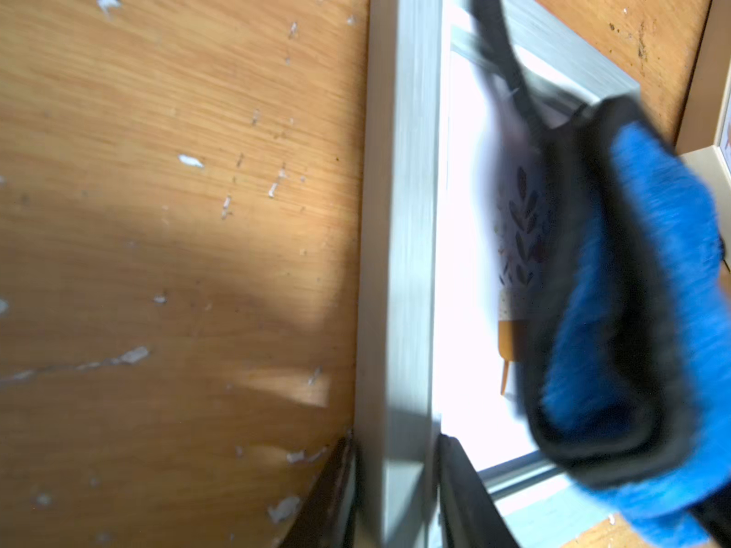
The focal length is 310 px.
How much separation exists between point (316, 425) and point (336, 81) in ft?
0.33

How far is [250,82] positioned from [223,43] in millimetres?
11

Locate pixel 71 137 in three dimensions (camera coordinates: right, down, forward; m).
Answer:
(-0.066, -0.029, 0.075)

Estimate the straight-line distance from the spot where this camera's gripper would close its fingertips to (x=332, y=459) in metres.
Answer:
0.02

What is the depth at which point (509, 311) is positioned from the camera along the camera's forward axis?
0.384ft

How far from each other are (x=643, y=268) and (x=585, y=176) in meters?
0.03

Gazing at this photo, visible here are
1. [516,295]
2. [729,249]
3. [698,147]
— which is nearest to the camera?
[516,295]

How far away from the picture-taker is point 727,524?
94 mm

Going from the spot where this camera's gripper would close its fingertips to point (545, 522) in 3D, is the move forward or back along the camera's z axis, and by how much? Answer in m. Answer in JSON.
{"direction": "forward", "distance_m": 0.019}

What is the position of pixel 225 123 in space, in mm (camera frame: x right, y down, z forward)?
(-38, -39, 87)

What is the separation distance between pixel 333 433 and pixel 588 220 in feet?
0.33

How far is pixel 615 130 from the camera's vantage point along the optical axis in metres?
0.10

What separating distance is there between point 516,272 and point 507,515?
0.08 meters

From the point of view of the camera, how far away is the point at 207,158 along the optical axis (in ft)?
0.28

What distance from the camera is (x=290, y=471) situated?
0.296 feet

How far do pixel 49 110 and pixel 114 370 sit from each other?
5.6 centimetres

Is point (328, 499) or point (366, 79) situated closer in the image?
point (328, 499)

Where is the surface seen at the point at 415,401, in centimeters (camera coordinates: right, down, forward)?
(1.3, 3.2, 8.0)

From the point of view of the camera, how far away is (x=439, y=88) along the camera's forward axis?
91 millimetres

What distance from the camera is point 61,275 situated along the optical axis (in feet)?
0.24

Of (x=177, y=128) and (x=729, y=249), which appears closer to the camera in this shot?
(x=177, y=128)

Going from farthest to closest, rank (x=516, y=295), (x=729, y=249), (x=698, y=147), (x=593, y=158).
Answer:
(x=729, y=249) > (x=698, y=147) > (x=516, y=295) > (x=593, y=158)

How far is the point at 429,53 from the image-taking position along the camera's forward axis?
91mm

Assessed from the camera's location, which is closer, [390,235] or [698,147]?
[390,235]

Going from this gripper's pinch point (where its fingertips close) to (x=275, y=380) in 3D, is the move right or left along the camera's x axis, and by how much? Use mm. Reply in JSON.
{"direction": "left", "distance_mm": 32}

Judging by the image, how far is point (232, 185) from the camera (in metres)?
0.09

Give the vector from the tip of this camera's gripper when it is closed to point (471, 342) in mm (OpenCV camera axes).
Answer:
(32, -27, 13)
